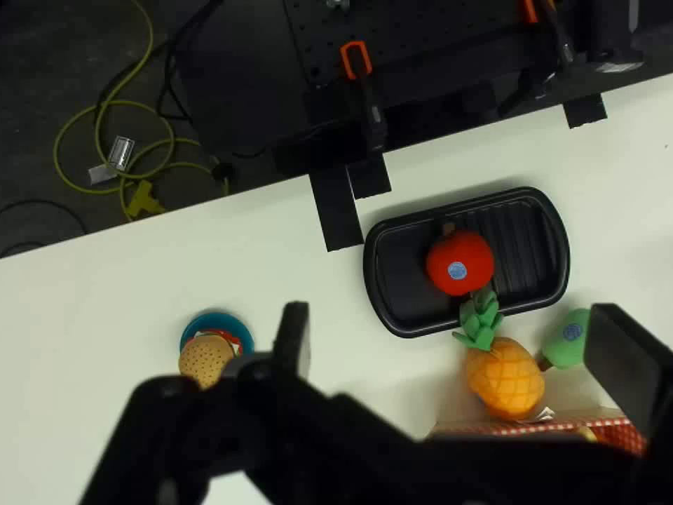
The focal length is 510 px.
**Where along the depth axis is the spot at pixel (x=541, y=445), counting from the camera?**
0.094 m.

**If I'm looking through this camera, how far away is the spot at pixel (x=416, y=336)?**
0.653 m.

**What's the camera depth reading for the spot at pixel (x=634, y=296)?**
0.661 m.

**Can you measure the spot at pixel (x=634, y=296) to the spot at pixel (x=416, y=336)?**
0.290 m.

**please estimate depth for the spot at pixel (x=532, y=206)**
0.647 m.

**distance from camera to the spot at pixel (x=649, y=227)?**
0.655 m.

**Depth reading at the spot at pixel (x=576, y=320)?**
0.623 m.

**Would the spot at pixel (x=611, y=139) be more than 0.41 m from the camera in this shot? Write 1 for yes and 0 for no.**
1

